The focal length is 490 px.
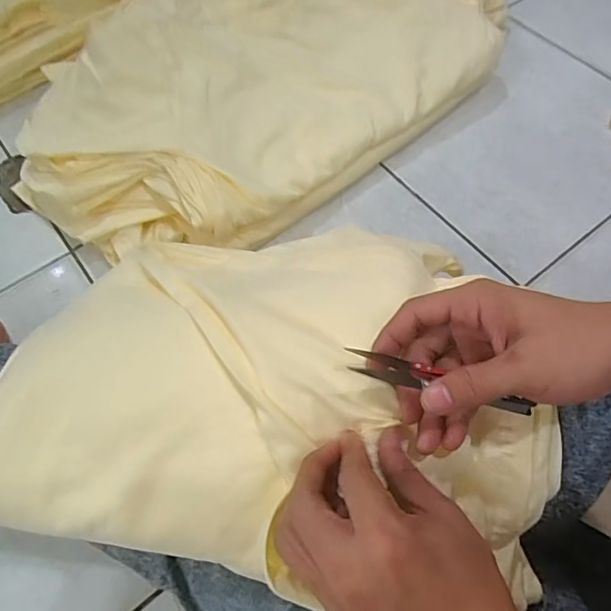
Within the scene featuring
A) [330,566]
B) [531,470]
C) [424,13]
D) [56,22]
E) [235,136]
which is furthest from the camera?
[56,22]

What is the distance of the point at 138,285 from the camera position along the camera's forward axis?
0.407 m

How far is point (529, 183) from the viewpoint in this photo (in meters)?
0.658

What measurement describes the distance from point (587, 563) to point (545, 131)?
1.984 ft

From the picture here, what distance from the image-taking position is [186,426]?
324 mm

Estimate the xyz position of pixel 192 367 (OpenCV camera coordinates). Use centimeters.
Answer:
(-7.3, 4.1, 33.2)

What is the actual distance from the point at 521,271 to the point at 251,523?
444 millimetres

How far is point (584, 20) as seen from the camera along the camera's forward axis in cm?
83.0

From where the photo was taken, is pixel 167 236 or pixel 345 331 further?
pixel 167 236

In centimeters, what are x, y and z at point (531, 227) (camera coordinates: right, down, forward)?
(29.6, -10.2, 61.6)

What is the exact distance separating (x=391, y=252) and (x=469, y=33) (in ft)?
1.724

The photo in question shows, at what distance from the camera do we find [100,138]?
60.6cm

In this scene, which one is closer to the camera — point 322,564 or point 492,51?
point 322,564

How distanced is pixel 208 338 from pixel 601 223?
0.542 m

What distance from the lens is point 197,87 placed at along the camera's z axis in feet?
1.989

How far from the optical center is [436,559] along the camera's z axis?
223mm

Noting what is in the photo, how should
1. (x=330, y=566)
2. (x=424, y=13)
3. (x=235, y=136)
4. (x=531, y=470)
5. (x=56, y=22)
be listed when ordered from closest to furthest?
1. (x=330, y=566)
2. (x=531, y=470)
3. (x=235, y=136)
4. (x=424, y=13)
5. (x=56, y=22)

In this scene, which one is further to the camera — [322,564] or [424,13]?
[424,13]

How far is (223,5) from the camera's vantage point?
26.36 inches

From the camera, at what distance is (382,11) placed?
676 mm

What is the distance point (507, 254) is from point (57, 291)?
0.554 meters

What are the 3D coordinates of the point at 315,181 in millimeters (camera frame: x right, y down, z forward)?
(13, -154, 606)

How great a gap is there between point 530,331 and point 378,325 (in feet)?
0.315
